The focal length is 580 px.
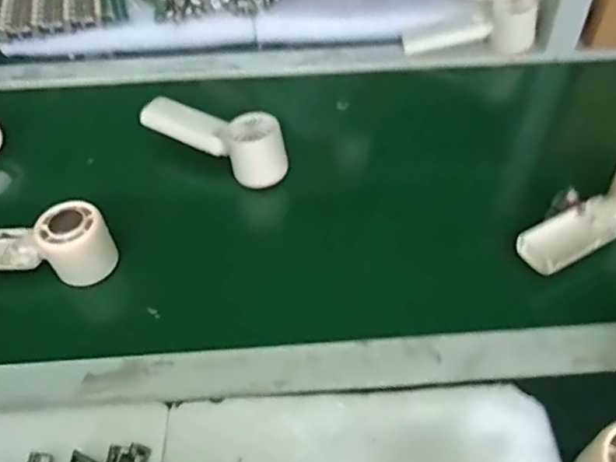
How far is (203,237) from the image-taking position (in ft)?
2.018

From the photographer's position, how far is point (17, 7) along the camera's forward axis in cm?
74.5

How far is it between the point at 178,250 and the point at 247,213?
82mm

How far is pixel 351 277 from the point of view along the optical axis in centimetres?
63.8

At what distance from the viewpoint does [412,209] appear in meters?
0.634

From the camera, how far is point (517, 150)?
0.795 metres

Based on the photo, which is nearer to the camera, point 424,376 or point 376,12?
point 424,376

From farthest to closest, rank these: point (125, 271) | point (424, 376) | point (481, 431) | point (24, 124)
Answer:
1. point (24, 124)
2. point (125, 271)
3. point (424, 376)
4. point (481, 431)

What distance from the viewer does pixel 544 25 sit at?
2.403 feet

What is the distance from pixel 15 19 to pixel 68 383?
1.653 ft

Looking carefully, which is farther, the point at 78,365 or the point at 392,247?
the point at 392,247

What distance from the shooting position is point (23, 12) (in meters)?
0.741

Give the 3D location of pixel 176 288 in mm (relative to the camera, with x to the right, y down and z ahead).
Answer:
(-140, 61, 613)

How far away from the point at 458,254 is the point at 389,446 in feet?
0.854

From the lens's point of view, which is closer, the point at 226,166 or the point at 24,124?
the point at 226,166

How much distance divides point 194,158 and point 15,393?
283mm

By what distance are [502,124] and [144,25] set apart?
0.494 m

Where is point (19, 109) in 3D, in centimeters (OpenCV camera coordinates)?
(-35.4, -14.9, 72.4)

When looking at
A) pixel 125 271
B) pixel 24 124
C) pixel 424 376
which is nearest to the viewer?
pixel 424 376

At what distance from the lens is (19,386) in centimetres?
44.9

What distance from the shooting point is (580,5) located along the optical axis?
0.684 metres

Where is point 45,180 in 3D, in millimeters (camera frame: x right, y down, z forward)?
(-323, -62, 721)

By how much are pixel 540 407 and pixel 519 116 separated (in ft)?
1.561
